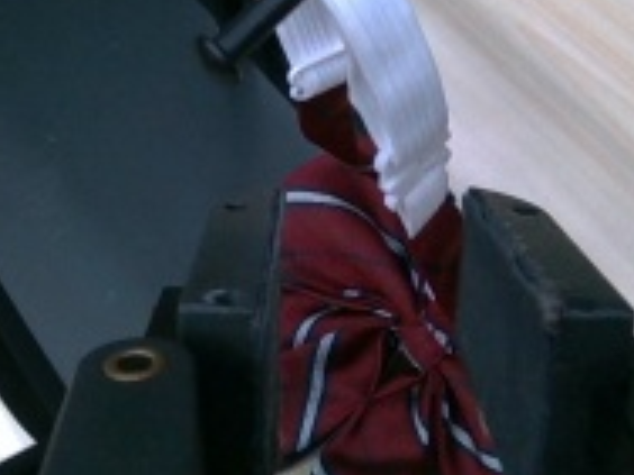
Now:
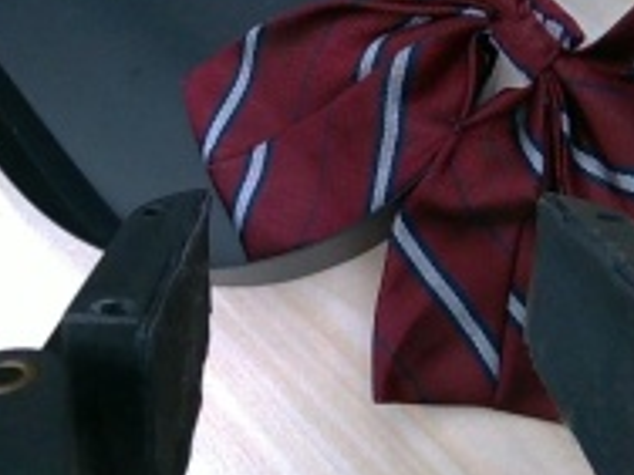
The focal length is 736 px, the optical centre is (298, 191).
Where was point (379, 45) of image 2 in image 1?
[312, 322]
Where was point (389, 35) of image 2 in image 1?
[320, 316]
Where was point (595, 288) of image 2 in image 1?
on the gripper
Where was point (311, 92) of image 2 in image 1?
hidden
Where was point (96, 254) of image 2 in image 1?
hidden
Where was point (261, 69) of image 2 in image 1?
hidden
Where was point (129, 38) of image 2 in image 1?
[108, 262]
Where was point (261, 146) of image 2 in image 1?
hidden
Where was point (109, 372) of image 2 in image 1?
on the gripper
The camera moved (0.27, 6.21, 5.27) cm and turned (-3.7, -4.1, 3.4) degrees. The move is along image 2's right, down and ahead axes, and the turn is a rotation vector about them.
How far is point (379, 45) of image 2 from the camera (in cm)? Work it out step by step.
Same point in image 1: (312, 322)
Lens distortion: small
Without the rotation = (312, 322) rotated by (3.7, 4.1, -3.4) degrees = (371, 271)
Parallax in y = 271 - 45 = 226 px
Pixels from centre = 271 - 191 = 80 px
Depth = (focal length * move down - pixels from centre * move ahead) / parallax = (736 * 6.21 - 80 * 5.27) / 226 = (4570.56 - 421.6) / 226 = 4148.96 / 226 = 18.4 cm
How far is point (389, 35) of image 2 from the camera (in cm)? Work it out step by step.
Same point in image 1: (320, 316)
Lens distortion: small
Without the rotation = (320, 316) rotated by (3.7, 4.1, -3.4) degrees = (378, 265)
Parallax in y = 265 - 35 = 230 px
Pixels from centre = 265 - 191 = 74 px
Depth = (focal length * move down - pixels from centre * move ahead) / parallax = (736 * 6.21 - 74 * 5.27) / 230 = (4570.56 - 389.98) / 230 = 4180.58 / 230 = 18.2 cm
